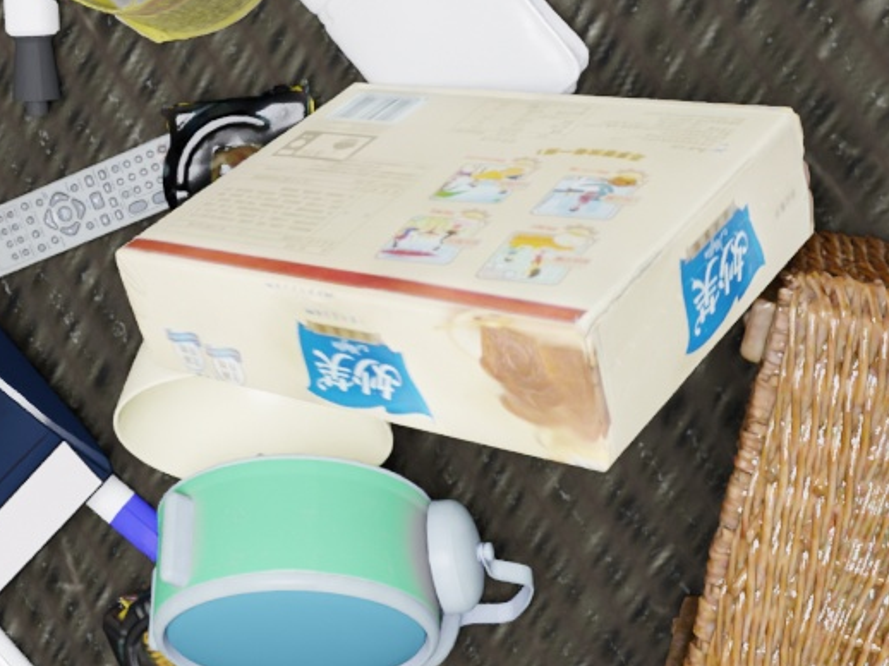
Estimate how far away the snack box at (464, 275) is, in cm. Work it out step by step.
Edge pixels: (118, 253), (763, 292)
Actual size: about 23.7 cm
Size in the image = sqrt((763 - 118)^2 + (292 - 253)^2) = 646 px
Focal length: about 1570 px
Depth = focal length * actual size / size in the image = 1570 * 23.7 / 646 = 57.6 cm
